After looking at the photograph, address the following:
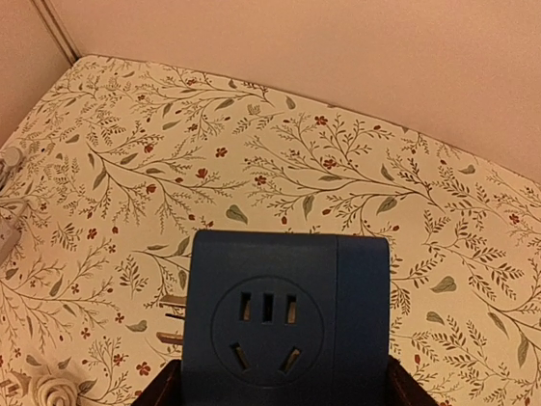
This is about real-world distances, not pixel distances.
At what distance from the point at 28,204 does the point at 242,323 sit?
54.1 cm

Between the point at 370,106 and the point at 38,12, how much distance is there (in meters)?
0.727

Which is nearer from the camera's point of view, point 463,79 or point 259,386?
point 259,386

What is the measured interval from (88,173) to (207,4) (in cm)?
31.0

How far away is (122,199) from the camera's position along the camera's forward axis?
0.427 m

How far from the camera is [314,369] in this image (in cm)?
7.9

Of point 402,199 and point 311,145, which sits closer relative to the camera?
point 402,199

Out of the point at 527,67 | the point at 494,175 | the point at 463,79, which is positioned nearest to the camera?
the point at 527,67

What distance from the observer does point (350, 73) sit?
40.4 centimetres

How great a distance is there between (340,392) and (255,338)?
0.088 ft

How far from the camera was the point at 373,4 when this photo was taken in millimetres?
303

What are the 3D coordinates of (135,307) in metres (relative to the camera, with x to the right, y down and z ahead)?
(-0.159, 0.122, 0.352)

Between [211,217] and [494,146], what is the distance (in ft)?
1.260

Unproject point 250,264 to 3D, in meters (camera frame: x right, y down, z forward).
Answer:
(-0.006, 0.017, 0.091)

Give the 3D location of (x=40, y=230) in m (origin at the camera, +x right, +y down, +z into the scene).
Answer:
(-0.354, 0.041, 0.421)

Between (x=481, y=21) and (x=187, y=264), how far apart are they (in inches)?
16.52

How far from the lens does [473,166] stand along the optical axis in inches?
15.30

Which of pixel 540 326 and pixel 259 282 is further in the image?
pixel 540 326

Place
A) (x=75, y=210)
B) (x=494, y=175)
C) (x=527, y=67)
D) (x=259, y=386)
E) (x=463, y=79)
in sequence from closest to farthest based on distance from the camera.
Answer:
(x=259, y=386) → (x=527, y=67) → (x=463, y=79) → (x=494, y=175) → (x=75, y=210)

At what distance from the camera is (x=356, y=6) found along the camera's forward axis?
1.033 feet

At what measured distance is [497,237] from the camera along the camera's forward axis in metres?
0.338

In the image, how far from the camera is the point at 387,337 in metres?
0.081

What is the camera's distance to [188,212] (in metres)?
0.404
